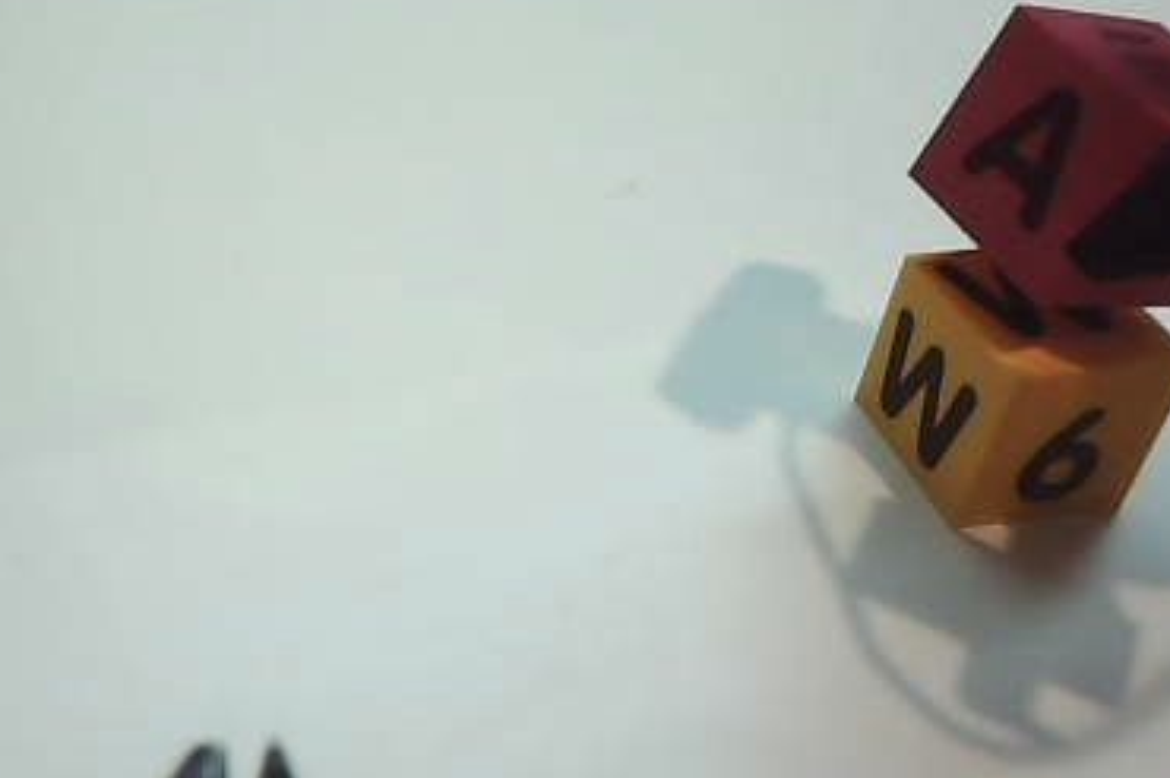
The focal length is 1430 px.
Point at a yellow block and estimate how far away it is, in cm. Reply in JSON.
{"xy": [1022, 412], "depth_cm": 33.7}
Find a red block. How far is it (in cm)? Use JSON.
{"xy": [1070, 99], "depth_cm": 31.8}
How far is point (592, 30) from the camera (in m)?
0.572
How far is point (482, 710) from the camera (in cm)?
30.4
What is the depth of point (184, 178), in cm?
46.3
